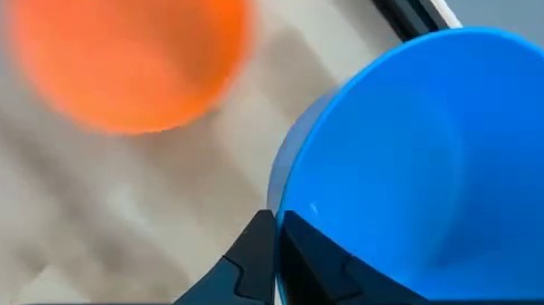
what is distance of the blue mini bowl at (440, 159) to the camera 154 mm
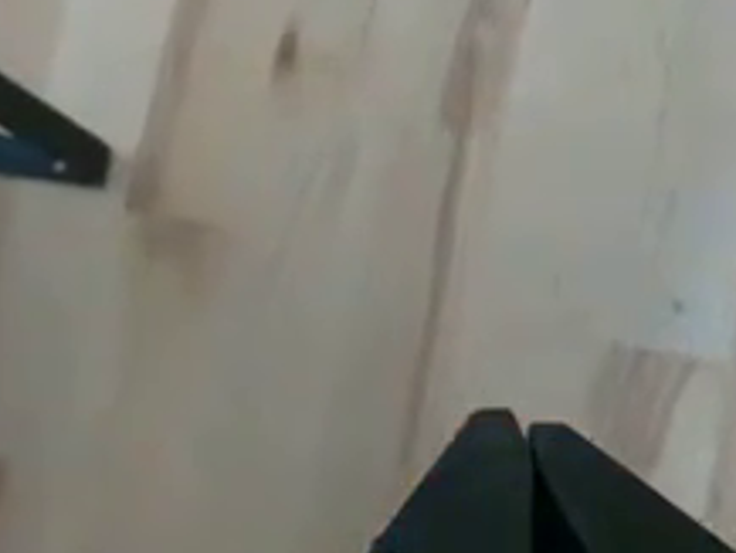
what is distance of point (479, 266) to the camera 375 mm
